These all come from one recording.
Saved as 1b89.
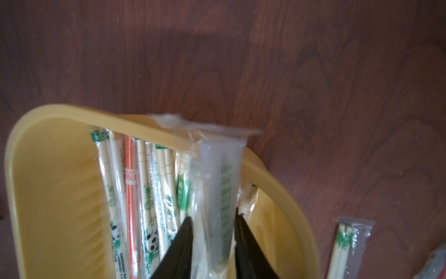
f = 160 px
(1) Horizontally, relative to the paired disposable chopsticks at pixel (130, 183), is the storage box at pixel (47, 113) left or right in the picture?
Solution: Left
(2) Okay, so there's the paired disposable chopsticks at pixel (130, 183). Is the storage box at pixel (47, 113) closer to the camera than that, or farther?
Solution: Closer
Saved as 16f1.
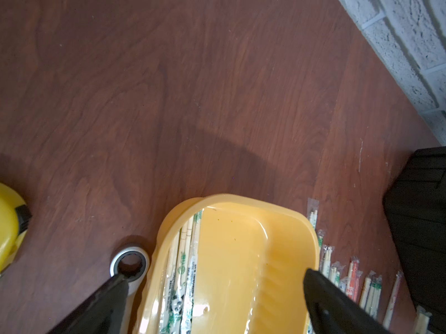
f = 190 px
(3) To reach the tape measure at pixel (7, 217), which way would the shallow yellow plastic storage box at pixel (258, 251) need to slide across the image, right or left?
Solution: Left
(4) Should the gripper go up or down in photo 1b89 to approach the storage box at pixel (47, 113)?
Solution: Up
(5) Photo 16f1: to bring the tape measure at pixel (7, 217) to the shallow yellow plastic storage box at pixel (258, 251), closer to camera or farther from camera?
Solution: Farther
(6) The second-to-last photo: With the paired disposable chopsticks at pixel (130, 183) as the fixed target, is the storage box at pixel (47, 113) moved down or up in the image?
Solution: Down
